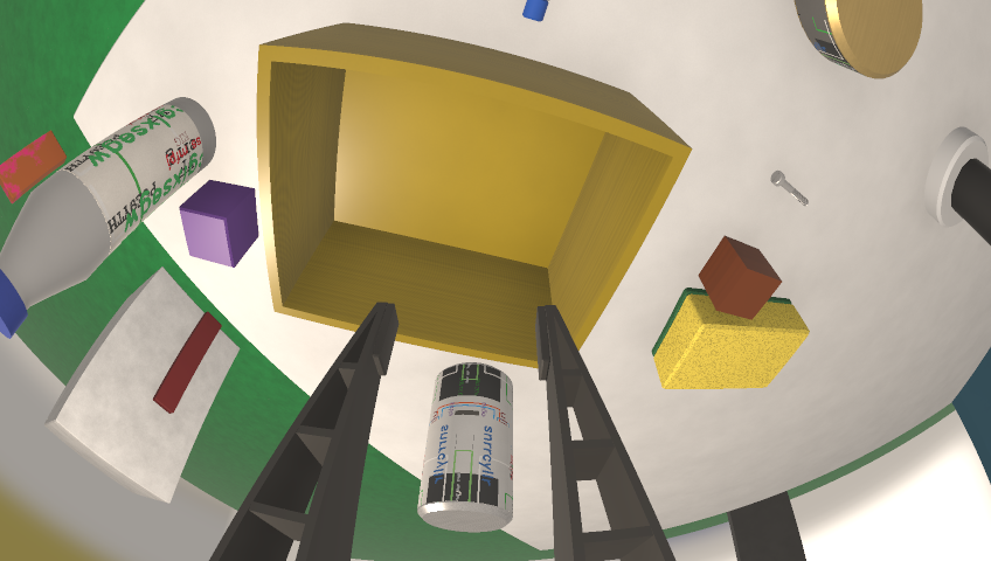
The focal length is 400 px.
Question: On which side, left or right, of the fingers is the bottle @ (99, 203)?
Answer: Left

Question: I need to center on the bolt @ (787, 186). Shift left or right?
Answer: Right

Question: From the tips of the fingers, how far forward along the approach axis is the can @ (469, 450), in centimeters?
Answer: Around 3.1 cm

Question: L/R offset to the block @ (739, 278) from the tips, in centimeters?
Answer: 15.4 cm to the right

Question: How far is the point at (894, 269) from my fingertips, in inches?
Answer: Around 15.7 in

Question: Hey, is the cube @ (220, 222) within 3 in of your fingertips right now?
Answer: No

